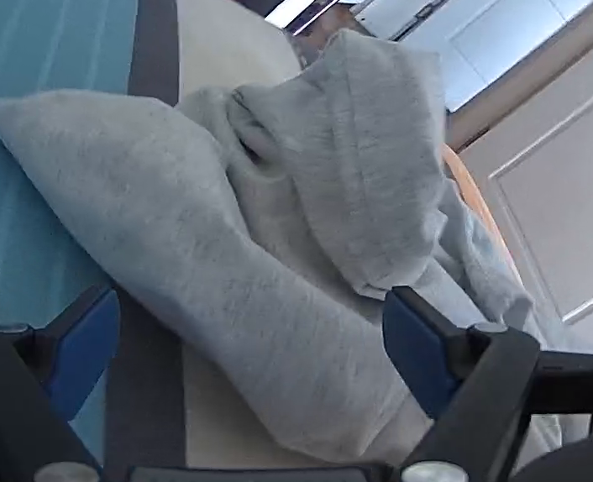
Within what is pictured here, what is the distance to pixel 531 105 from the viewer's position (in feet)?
5.83

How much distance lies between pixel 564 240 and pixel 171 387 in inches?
61.44

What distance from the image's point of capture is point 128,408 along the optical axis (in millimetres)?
202

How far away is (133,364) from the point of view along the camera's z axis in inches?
8.44

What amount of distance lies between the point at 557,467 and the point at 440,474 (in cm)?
1.4

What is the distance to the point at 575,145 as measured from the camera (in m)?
1.63

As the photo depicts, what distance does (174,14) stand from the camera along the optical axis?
0.38m

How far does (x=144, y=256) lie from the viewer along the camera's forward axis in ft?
0.69

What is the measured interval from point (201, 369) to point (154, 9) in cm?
24.0

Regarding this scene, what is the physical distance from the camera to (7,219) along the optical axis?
0.21 m

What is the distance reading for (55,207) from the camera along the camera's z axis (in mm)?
217

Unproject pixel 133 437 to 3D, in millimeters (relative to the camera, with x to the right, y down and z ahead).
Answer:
(-53, 67, 197)

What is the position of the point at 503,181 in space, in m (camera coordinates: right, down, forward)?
(0.611, -0.161, 1.773)

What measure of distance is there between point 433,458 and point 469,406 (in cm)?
1.4

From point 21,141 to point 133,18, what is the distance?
161 mm

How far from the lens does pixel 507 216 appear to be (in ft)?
5.67

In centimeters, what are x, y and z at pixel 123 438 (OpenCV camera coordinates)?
(-5.5, 6.6, 19.4)
